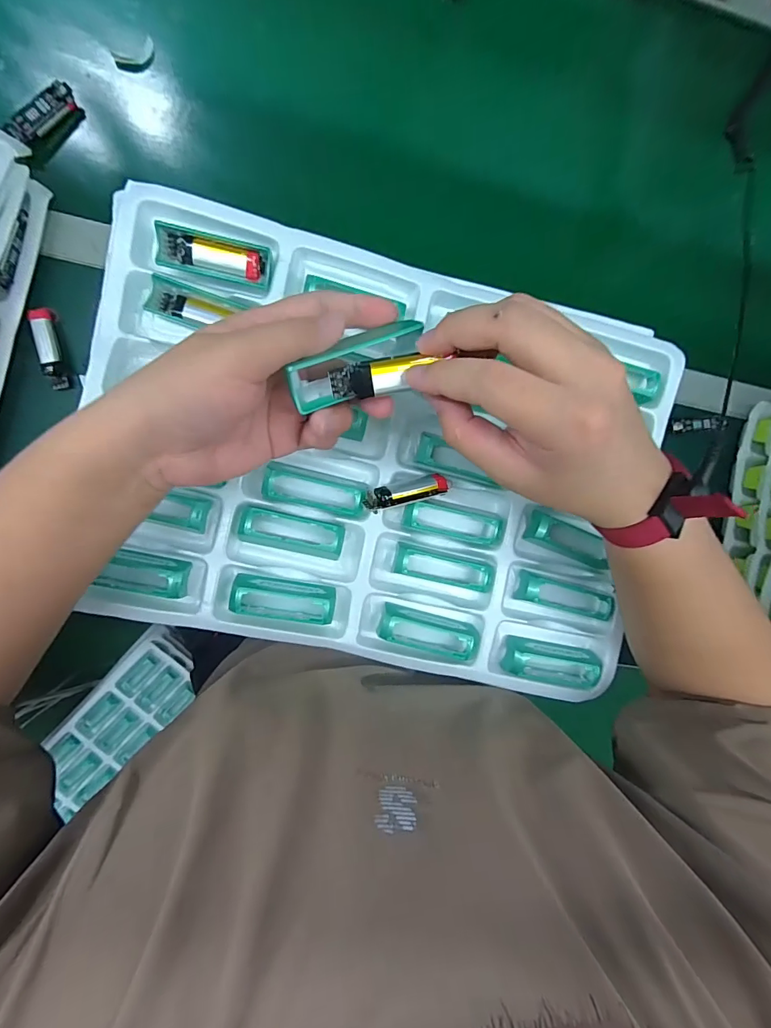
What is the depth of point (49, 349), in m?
0.38
